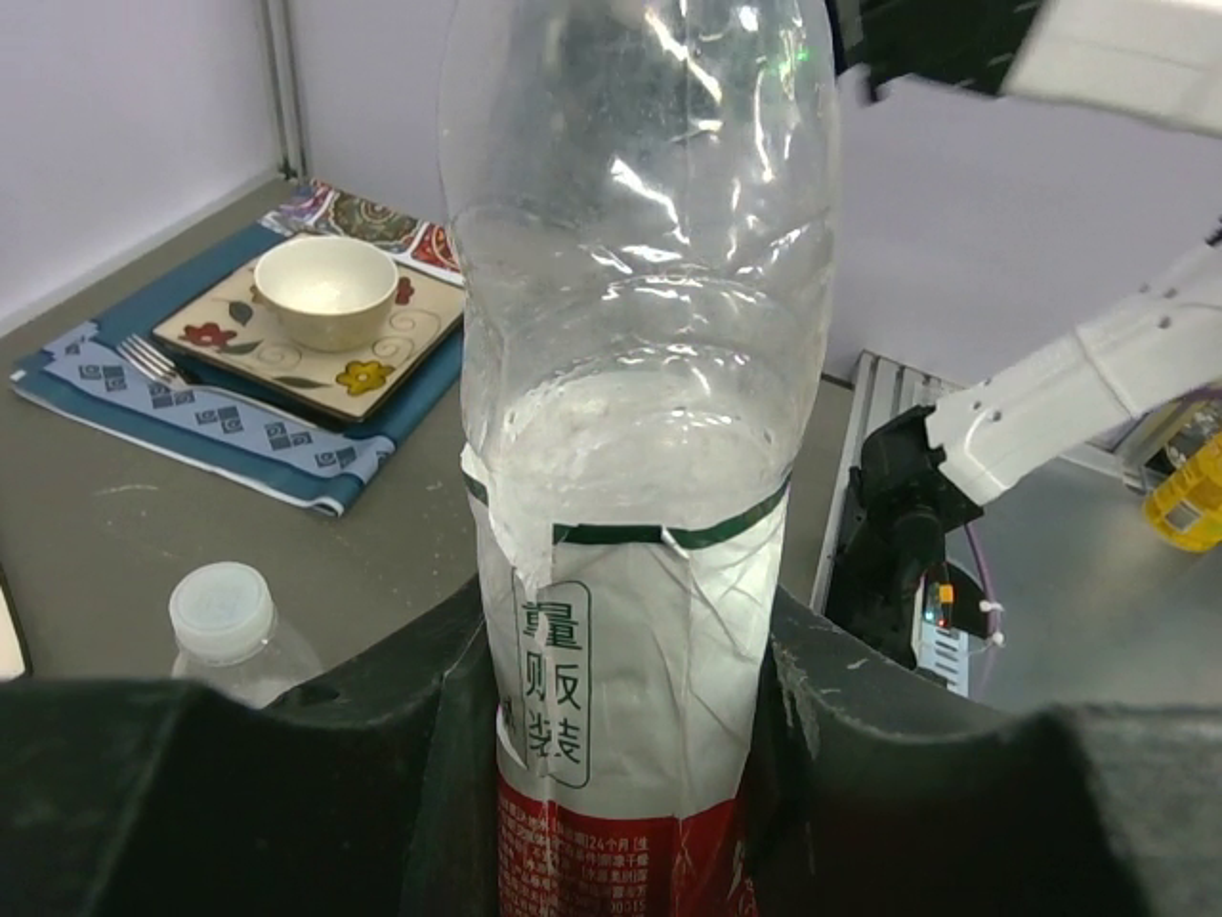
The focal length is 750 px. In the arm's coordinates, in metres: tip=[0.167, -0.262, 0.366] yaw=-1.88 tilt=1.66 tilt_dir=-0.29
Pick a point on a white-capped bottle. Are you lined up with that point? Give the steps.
White-capped bottle: at (235, 644)
Spot straight below the gripper: (625, 555)
Error right in the picture ≈ -0.118 m
Error up in the picture ≈ 0.044 m (as if seen from straight overhead; perspective puts the point's pixel below the landing spot)
Picture right, in the arm's axes = (cos(yaw), sin(yaw)) = (cos(-1.88), sin(-1.88)) = (-0.304, -0.953)
Picture up, in the arm's axes = (-sin(yaw), cos(yaw)) = (0.953, -0.304)
Move = error right * picture right + error up * picture up = -0.118 * (-0.304, -0.953) + 0.044 * (0.953, -0.304) = (0.078, 0.099) m
New position = tip + move = (0.167, -0.262) + (0.078, 0.099) = (0.245, -0.163) m
Length of the move = sqrt(0.078^2 + 0.099^2) = 0.126 m
Lined up (within 0.02 m)? 0.126 >= 0.02, so no
